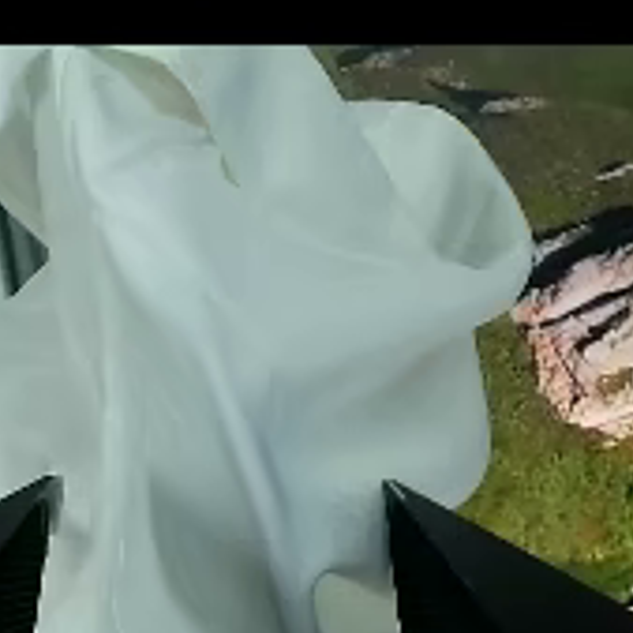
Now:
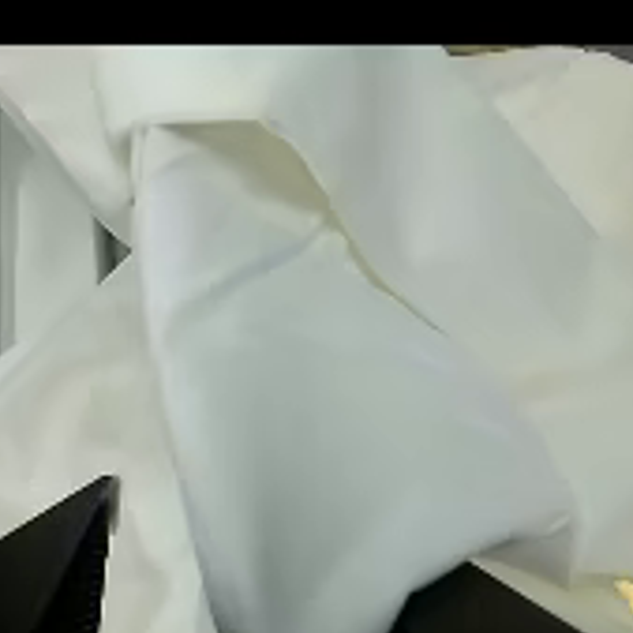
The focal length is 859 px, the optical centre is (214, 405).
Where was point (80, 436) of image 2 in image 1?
[5, 424]
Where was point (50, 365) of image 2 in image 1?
out of view
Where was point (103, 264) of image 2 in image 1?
[8, 287]
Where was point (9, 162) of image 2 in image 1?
out of view
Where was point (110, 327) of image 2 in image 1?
[26, 333]
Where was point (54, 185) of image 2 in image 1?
out of view
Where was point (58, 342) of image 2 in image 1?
out of view
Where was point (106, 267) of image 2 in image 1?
[14, 286]
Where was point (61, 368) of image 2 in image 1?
out of view
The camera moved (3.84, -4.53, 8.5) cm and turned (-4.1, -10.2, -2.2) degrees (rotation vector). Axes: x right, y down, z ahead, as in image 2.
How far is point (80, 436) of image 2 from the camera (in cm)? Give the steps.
Match in image 1: (5, 424)
Lens distortion: small
Corrected for the turn = (5, 424) rotated by (4.1, 10.2, 2.2) degrees = (162, 358)
Shift in x = 162 - 80 = 82 px
Pixels from centre = 162 - 214 = -52 px
Depth = (focal length * move right - pixels from centre * move ahead) / shift = (859 * 3.84 - (-52) * 8.5) / 82 = (3298.56 - (-442)) / 82 = 3740.56 / 82 = 45.6 cm
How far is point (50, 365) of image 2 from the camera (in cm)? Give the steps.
Match in image 1: out of view, so can't triangulate
Depth ~ 46.7 cm
